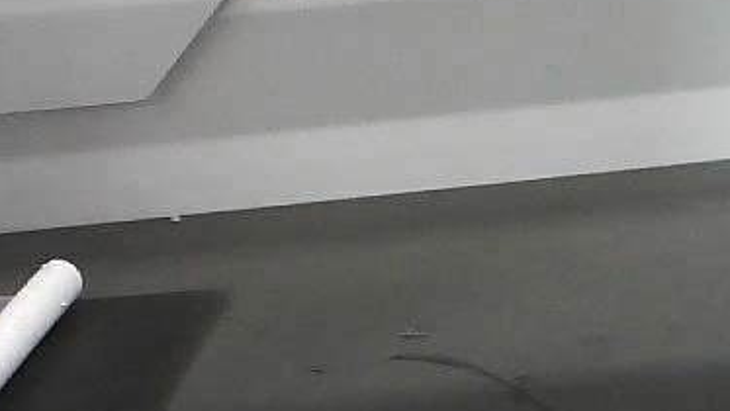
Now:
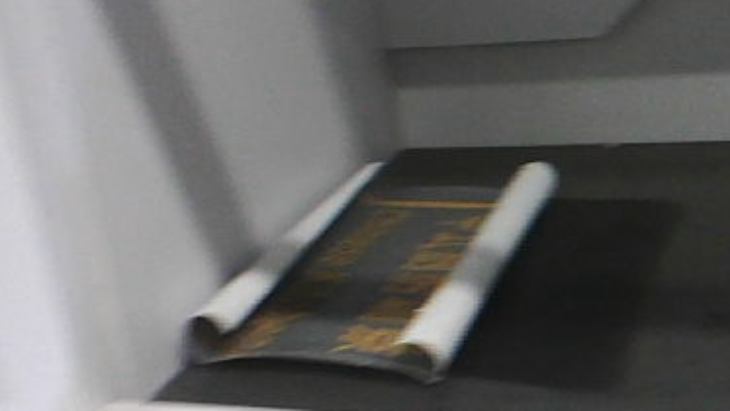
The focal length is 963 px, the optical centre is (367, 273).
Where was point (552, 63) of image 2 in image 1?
[99, 131]
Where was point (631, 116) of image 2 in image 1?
[196, 184]
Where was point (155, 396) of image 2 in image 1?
out of view
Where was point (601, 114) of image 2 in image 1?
[164, 184]
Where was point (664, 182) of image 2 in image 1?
[220, 265]
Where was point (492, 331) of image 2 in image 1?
out of view
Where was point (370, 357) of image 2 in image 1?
out of view
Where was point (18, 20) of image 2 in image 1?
out of view
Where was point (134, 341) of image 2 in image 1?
out of view
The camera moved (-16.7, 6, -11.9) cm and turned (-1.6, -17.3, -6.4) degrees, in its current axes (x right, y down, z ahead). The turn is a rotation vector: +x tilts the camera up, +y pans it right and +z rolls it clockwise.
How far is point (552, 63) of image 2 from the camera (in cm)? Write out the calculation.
Same point in image 1: (99, 131)
Lens distortion: small
With the camera's turn undone = (99, 131) rotated by (1.6, 17.3, 6.4) degrees = (414, 96)
Parallax in x = 414 - 552 = -138 px
Pixels from centre = 414 - 367 = 47 px
Depth = (focal length * move right - pixels from centre * move ahead) / parallax = (963 * (-16.7) - 47 * (-11.9)) / (-138) = (-16082.1 - (-559.3)) / (-138) = -15522.8 / (-138) = 112.5 cm
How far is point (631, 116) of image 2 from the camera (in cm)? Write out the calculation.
Same point in image 1: (196, 184)
Lens distortion: small
With the camera's turn undone = (196, 184) rotated by (1.6, 17.3, 6.4) degrees = (501, 155)
Parallax in x = 501 - 631 = -130 px
Pixels from centre = 501 - 367 = 134 px
Depth = (focal length * move right - pixels from centre * move ahead) / parallax = (963 * (-16.7) - 134 * (-11.9)) / (-130) = (-16082.1 - (-1594.6)) / (-130) = -14487.5 / (-130) = 111.4 cm
